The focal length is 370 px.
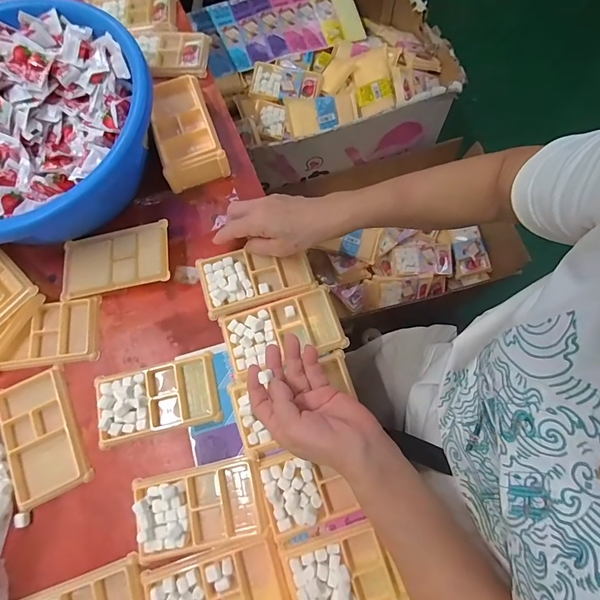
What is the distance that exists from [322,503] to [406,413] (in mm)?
156

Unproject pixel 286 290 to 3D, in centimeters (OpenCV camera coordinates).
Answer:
(-1.6, -1.2, 45.5)

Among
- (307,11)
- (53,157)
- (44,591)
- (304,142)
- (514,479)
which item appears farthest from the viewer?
(307,11)

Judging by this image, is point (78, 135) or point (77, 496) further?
point (78, 135)

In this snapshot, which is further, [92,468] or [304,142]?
[304,142]

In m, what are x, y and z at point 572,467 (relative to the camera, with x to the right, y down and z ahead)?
(0.174, 0.107, 0.238)

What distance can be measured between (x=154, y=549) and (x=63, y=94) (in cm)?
53.5

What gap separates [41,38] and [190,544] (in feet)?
1.993

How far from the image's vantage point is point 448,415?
0.388 m

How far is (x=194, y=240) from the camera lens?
489 millimetres

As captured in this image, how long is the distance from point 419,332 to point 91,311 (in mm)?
452

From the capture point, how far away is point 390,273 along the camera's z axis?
82.0 centimetres

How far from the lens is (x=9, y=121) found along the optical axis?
0.448m

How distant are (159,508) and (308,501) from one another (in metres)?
0.154

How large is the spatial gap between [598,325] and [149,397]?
41.3 cm

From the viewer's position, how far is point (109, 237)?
47.3 cm

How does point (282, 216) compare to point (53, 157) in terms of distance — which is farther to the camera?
point (53, 157)

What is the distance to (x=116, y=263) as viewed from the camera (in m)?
0.463

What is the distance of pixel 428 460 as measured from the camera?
0.402 meters

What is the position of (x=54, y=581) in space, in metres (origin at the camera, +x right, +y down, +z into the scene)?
(-0.251, 0.289, 0.382)

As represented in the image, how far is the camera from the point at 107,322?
18.07 inches

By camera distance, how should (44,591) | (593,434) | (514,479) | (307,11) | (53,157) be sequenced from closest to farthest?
(593,434) < (514,479) < (44,591) < (53,157) < (307,11)

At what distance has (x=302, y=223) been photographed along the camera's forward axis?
393 millimetres
